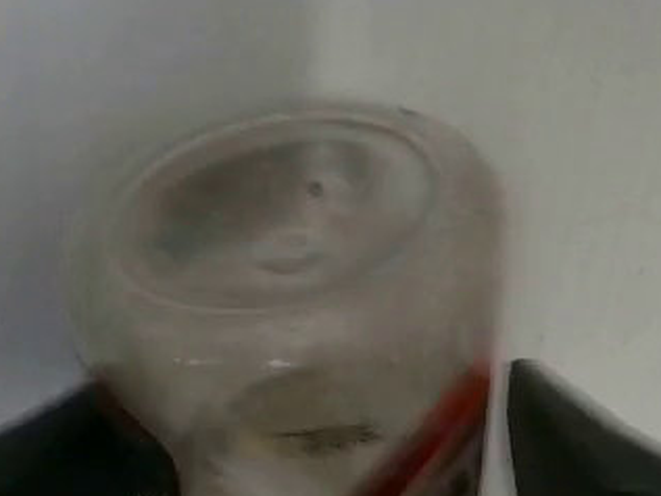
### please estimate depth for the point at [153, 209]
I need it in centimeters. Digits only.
13.0

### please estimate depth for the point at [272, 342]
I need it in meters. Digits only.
0.104

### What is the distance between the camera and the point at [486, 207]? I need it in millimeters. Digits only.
154

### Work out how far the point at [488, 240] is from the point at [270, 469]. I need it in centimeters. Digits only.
7.1

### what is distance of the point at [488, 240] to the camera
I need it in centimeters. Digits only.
15.7

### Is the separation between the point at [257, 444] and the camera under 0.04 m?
No

